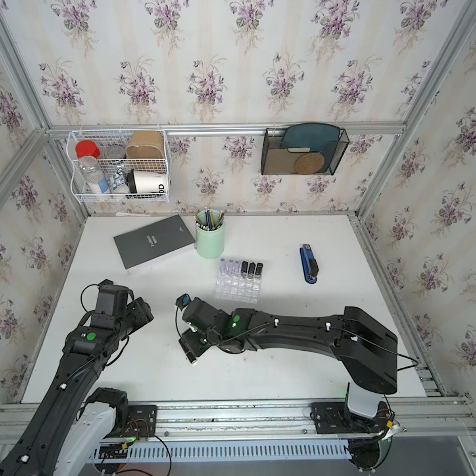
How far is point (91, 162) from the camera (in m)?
0.875
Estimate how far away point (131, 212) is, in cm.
126.0
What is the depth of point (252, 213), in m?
1.266
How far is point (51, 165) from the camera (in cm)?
102.4
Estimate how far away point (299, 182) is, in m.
1.172
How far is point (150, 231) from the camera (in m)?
1.128
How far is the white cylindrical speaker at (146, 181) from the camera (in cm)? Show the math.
Real size ≈ 12.6 cm
Edges: (126, 181), (166, 181)
Size in the image = 166 − 126 = 40 px
Focal length ≈ 290 px
Depth = focal length × real size ÷ size in the image = 290 × 12.6 ÷ 40 = 91.3 cm
